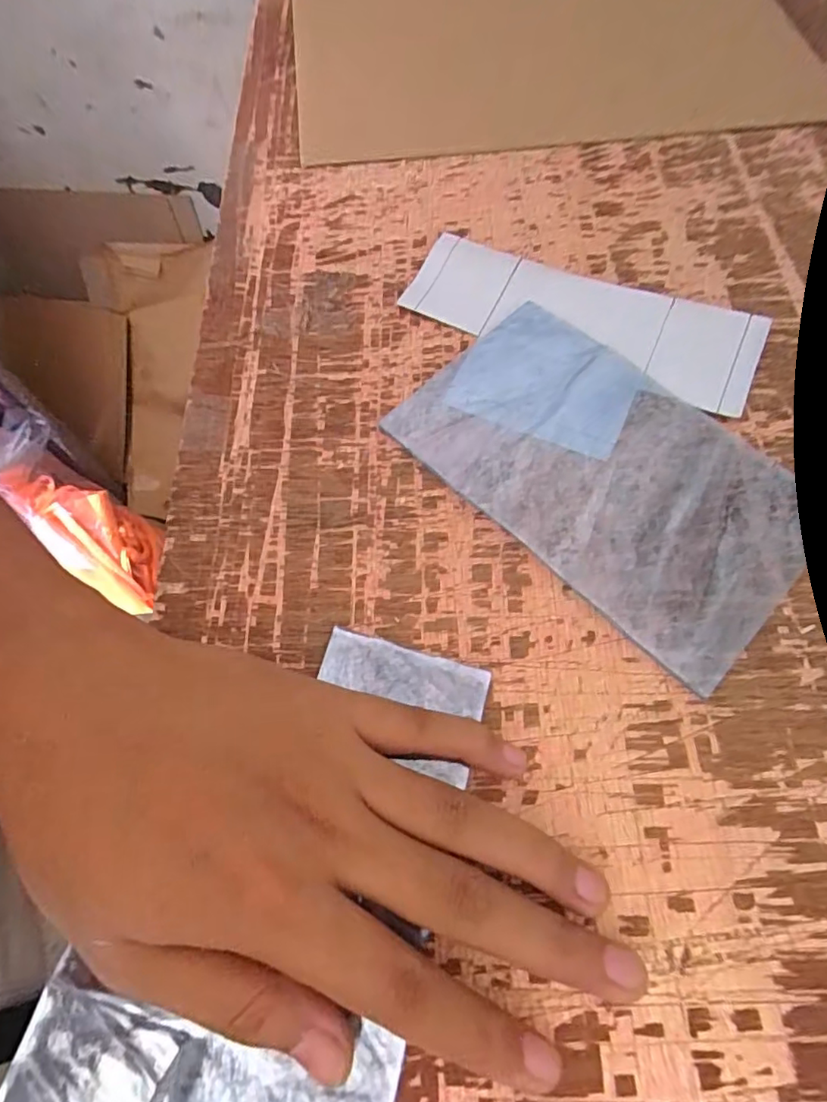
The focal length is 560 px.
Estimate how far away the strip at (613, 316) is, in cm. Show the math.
Edge pixels: (419, 268), (755, 375)
True size ≈ 17.4 cm
Size in the image = √((755 − 419)² + (375 − 268)²) = 353 px
Depth = focal length × true size ÷ size in the image = 560 × 17.4 ÷ 353 = 27.6 cm
